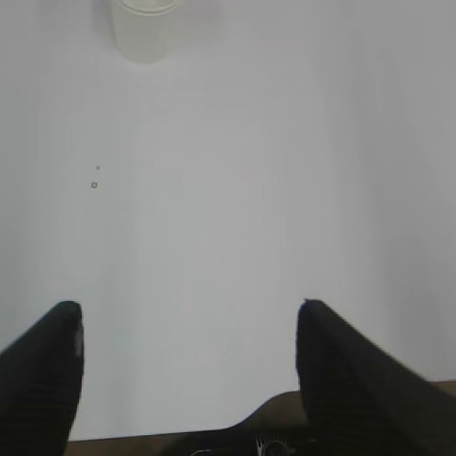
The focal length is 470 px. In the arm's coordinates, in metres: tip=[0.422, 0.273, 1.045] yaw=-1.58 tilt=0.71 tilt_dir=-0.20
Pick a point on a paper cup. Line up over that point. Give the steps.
Paper cup: pixel (142, 28)
Spot straight below the gripper: (129, 360)
Gap right in the image: about -0.006 m, ignoring height (the point only appears right of the landing spot because of the viewpoint)
Gap up in the image: about 0.281 m
Image right, in the arm's axes = (cos(yaw), sin(yaw)) = (cos(-1.58), sin(-1.58)) = (-0.009, -1.000)
Image up, in the arm's axes = (-sin(yaw), cos(yaw)) = (1.000, -0.009)
Move = gap right * image right + gap up * image up = -0.006 * (-0.009, -1.000) + 0.281 * (1.000, -0.009) = (0.281, 0.003) m
Target = tip + move = (0.422, 0.273) + (0.281, 0.003) = (0.703, 0.276) m
Length of the move = sqrt(0.281^2 + 0.003^2) = 0.281 m
Lined up before the move (within 0.02 m)? 0.281 >= 0.02, so no
